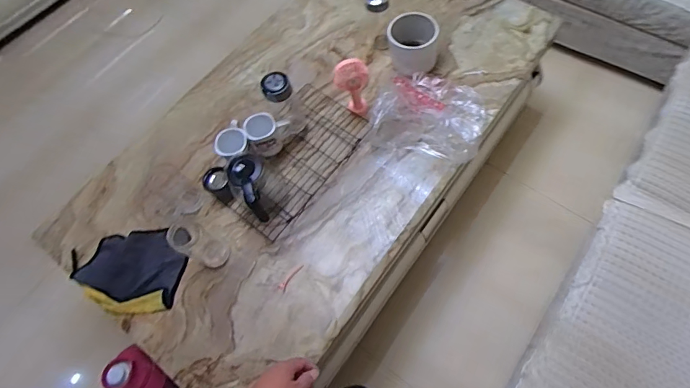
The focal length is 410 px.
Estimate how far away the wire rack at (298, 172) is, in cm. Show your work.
Opposite edges: (341, 102), (252, 228)
Physical size ≈ 39.8 cm
Size in the image = √((341 − 252)² + (228 − 102)²) = 154 px
Depth = focal length × physical size / size in the image = 410 × 39.8 / 154 = 106.0 cm
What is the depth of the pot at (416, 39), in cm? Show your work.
Opposite edges: (412, 11), (412, 76)
Physical size ≈ 17.8 cm
Size in the image = 76 − 11 = 65 px
Depth = focal length × physical size / size in the image = 410 × 17.8 / 65 = 112.3 cm
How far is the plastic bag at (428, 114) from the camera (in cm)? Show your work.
Opposite edges: (369, 119), (487, 119)
Physical size ≈ 30.8 cm
Size in the image = 487 − 369 = 118 px
Depth = focal length × physical size / size in the image = 410 × 30.8 / 118 = 107.0 cm
